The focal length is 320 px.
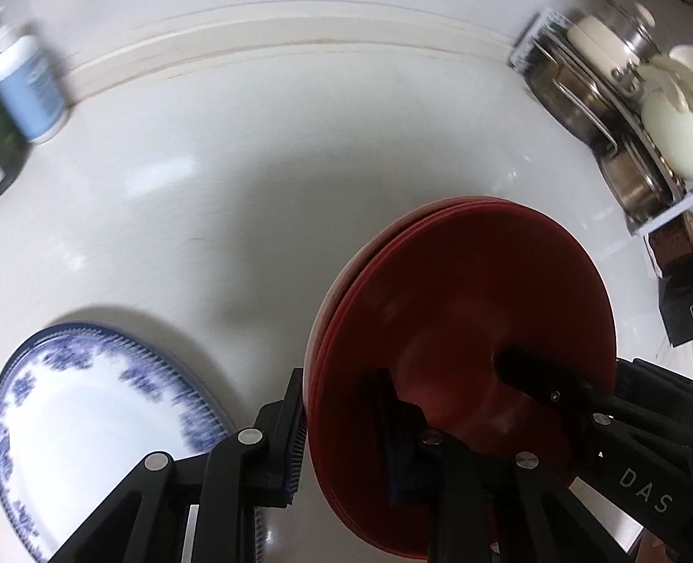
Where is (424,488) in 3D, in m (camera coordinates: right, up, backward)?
(0.019, -0.049, -0.062)

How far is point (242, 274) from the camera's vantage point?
0.194 m

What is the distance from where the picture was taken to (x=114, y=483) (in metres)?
0.126

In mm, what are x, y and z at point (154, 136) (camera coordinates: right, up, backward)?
(-166, 130, -218)

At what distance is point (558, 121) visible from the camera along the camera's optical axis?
395 millimetres

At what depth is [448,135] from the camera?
289mm

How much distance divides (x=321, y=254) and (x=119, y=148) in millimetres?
208

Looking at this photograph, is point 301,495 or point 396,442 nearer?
point 396,442

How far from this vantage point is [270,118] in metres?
0.246

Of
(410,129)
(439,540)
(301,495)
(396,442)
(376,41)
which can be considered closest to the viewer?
(439,540)

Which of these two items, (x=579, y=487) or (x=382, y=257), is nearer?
(x=382, y=257)

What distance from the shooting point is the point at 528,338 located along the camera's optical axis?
0.132 m

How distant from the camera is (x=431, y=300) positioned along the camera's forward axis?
13.4 centimetres

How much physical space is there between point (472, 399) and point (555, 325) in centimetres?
5.5

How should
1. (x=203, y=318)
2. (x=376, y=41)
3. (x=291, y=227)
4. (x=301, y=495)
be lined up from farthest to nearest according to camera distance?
(x=376, y=41) → (x=291, y=227) → (x=203, y=318) → (x=301, y=495)

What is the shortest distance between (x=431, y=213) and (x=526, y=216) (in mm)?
37

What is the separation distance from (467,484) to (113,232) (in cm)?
24.8

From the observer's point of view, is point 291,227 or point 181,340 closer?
point 181,340

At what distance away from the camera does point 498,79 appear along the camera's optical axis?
1.277 ft

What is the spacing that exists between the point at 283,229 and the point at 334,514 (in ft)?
0.619

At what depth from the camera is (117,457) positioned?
0.134m

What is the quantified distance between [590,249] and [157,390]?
432 mm

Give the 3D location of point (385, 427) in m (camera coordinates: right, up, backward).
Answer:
(0.011, -0.041, -0.082)
